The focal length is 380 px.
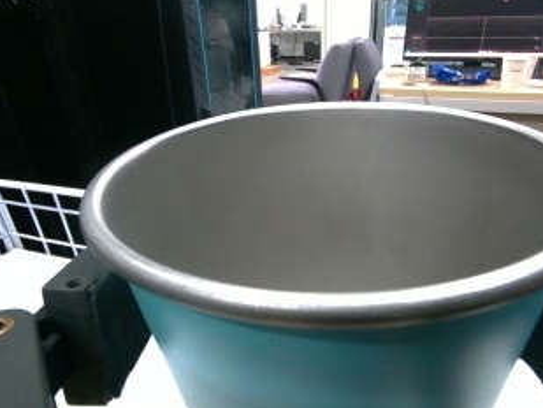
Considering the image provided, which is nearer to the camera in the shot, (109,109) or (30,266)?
(30,266)

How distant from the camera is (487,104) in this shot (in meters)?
1.20

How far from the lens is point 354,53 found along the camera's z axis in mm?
3201

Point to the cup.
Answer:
(338, 197)

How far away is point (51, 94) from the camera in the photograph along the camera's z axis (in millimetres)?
1217

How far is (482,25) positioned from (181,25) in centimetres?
118.5

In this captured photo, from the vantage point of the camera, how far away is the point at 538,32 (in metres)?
1.44

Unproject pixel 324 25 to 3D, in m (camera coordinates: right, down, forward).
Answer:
(0.598, -2.016, 4.290)

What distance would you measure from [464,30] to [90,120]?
4.789 feet

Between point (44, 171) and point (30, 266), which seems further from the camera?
point (44, 171)

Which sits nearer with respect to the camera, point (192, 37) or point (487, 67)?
point (192, 37)

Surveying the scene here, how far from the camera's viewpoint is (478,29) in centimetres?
149.4

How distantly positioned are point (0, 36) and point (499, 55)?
1.73m

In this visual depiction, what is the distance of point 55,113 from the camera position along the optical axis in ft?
4.07

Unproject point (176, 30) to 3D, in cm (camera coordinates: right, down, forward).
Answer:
(-26.9, -49.3, 109.8)

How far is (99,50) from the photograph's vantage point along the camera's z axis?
1185 mm

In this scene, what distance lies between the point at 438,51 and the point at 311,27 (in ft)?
10.16

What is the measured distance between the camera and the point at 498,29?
1.48 m
